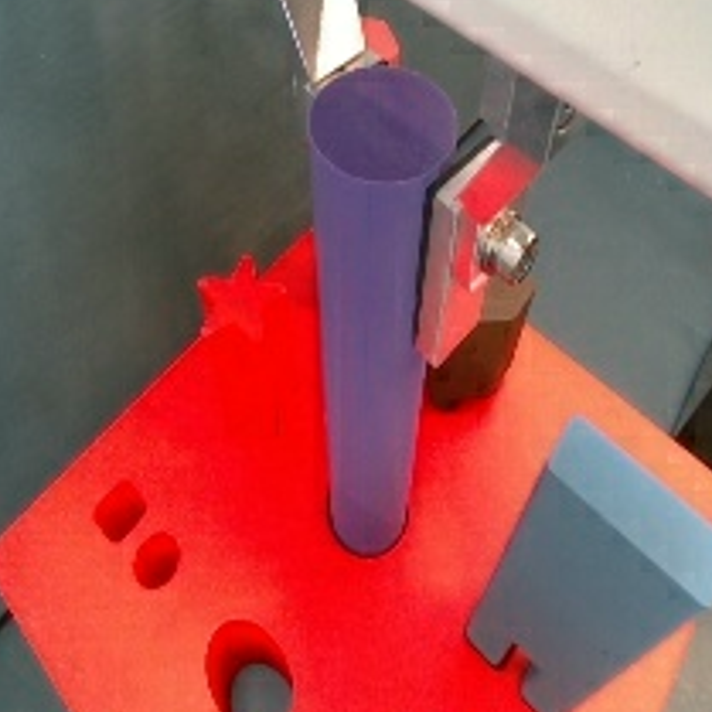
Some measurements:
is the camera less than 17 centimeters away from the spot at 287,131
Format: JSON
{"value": false}

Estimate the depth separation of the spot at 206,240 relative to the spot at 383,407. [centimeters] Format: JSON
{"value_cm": 14.8}

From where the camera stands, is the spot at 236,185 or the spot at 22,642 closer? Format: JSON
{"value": "spot at 22,642"}

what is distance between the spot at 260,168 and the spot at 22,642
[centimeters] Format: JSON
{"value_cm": 22.3}

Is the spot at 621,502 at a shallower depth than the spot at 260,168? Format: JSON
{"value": true}

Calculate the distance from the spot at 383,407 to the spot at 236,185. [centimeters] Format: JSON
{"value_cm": 19.5}

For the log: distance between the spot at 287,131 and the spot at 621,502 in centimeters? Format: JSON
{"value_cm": 26.6}

